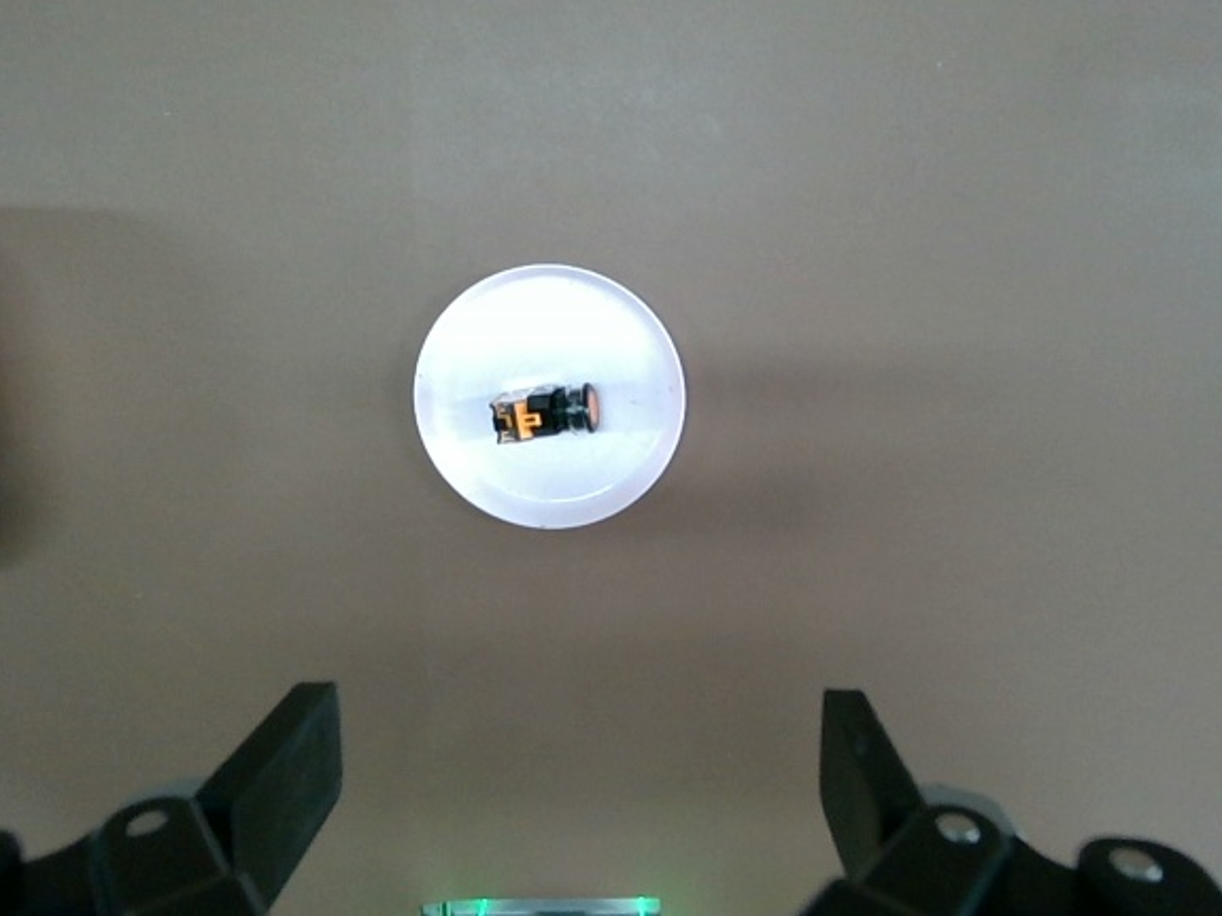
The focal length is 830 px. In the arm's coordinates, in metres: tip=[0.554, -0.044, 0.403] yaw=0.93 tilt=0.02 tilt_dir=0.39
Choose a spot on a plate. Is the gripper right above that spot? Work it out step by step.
Plate: pixel (536, 330)
Going straight down, the gripper lands at: (609, 425)
Error right in the image ~ -0.046 m
Error up in the image ~ 0.063 m
Image right, in the arm's axes = (cos(yaw), sin(yaw)) = (cos(0.93), sin(0.93)) = (0.598, 0.802)
Image up, in the arm's axes = (-sin(yaw), cos(yaw)) = (-0.802, 0.598)
Move = error right * image right + error up * image up = -0.046 * (0.598, 0.802) + 0.063 * (-0.802, 0.598) = (-0.078, 0.001) m
Goal = tip + move = (0.554, -0.044) + (-0.078, 0.001) = (0.476, -0.043) m
Length of the move = sqrt((-0.078)**2 + 0.001**2) = 0.078 m
Lined up (within 0.02 m)? 0.078 >= 0.02, so no
